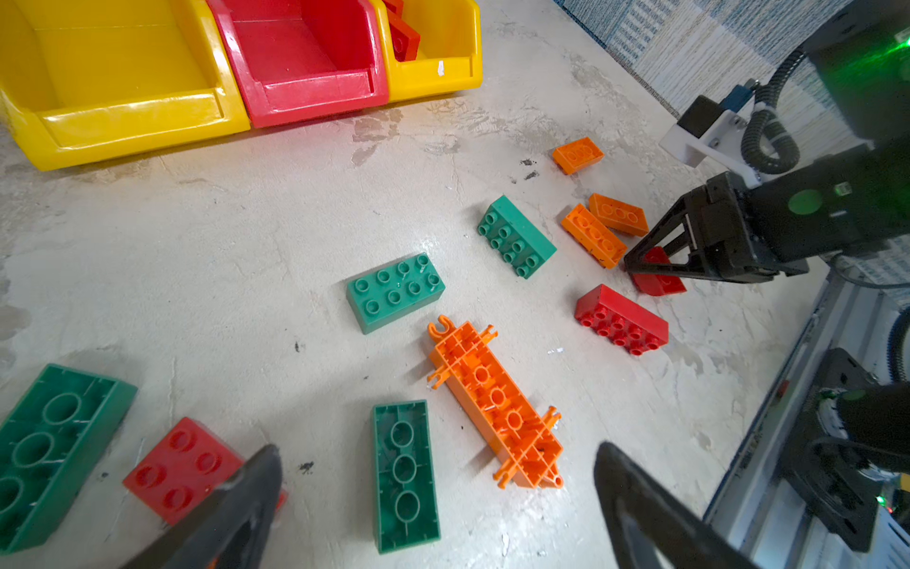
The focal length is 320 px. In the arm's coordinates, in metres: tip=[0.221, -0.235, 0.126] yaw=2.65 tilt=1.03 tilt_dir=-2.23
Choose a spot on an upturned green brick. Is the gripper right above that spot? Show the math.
Upturned green brick: pixel (403, 473)
Going straight down, the gripper lands at: (387, 469)
Gap right in the picture: about 0.009 m
Gap up in the picture: about -0.002 m
Picture right, in the arm's axes = (cos(yaw), sin(yaw)) = (cos(2.65), sin(2.65)) = (-0.882, 0.472)
Picture up, in the arm's axes = (-sin(yaw), cos(yaw)) = (-0.472, -0.882)
Move = gap right * picture right + gap up * picture up = 0.009 * (-0.882, 0.472) + (-0.002) * (-0.472, -0.882) = (-0.007, 0.006) m
Goal = tip + move = (0.221, -0.235) + (-0.007, 0.006) = (0.214, -0.229) m
Distance to move = sqrt((-0.007)^2 + 0.006^2) = 0.009 m
Lined up (within 0.02 m)? 0.009 < 0.02, so yes
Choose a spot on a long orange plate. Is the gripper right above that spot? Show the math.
Long orange plate: pixel (492, 403)
Going straight down, the gripper lands at: (387, 469)
Gap right in the picture: about 0.063 m
Gap up in the picture: about 0.034 m
Picture right, in the arm's axes = (cos(yaw), sin(yaw)) = (cos(2.65), sin(2.65)) = (-0.882, 0.472)
Picture up, in the arm's axes = (-sin(yaw), cos(yaw)) = (-0.472, -0.882)
Move = gap right * picture right + gap up * picture up = 0.063 * (-0.882, 0.472) + 0.034 * (-0.472, -0.882) = (-0.072, 0.000) m
Goal = tip + move = (0.221, -0.235) + (-0.072, 0.000) = (0.149, -0.235) m
Distance to move = sqrt((-0.072)^2 + 0.000^2) = 0.072 m
Lined up (within 0.02 m)? 0.072 >= 0.02, so no
